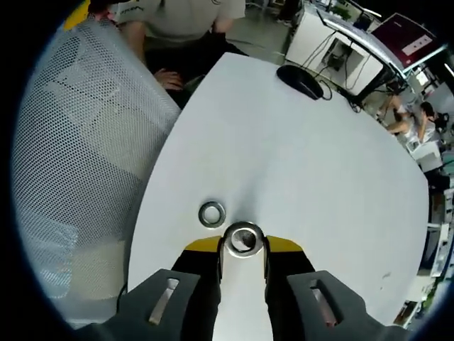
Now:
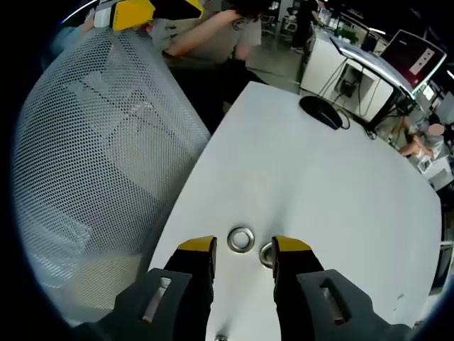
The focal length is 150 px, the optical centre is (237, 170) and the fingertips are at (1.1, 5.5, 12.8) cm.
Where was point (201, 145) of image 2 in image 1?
[171, 121]
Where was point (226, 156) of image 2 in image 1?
[196, 130]
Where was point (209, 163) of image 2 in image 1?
[180, 139]
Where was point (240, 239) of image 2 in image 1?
[211, 213]
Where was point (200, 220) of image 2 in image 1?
[172, 197]
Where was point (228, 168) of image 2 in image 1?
[198, 143]
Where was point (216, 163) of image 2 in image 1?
[185, 138]
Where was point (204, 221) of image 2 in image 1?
[176, 197]
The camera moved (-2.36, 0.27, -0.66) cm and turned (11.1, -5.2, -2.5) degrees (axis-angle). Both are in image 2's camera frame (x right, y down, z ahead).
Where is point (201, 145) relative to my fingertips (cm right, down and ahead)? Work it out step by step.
Same point in image 1: (171, 121)
Lens distortion: too large to triangulate
Depth ≈ 26.0 cm
Right of the camera ≈ -6.5 cm
Down from the camera ≈ -4.5 cm
Offset = (right, down, depth) - fingertips = (-6.5, -4.5, 26.0) - (1.1, 5.5, 12.8) = (-7.6, -10.0, 13.2) cm
Is that point where the fingertips would close? no
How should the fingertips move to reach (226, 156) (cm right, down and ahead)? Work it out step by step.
Same point in image 1: (196, 130)
Lens distortion: too large to triangulate
Depth ≈ 24.1 cm
Right of the camera = (x - centre x) × depth / focal length = (226 - 237) × 24.1 / 150 = -1.8 cm
Down from the camera = (y - centre y) × depth / focal length = (156 - 170) × 24.1 / 150 = -2.2 cm
Offset = (right, down, depth) - fingertips = (-1.8, -2.2, 24.1) - (1.1, 5.5, 12.8) = (-2.9, -7.7, 11.3) cm
Is that point where the fingertips would close? no
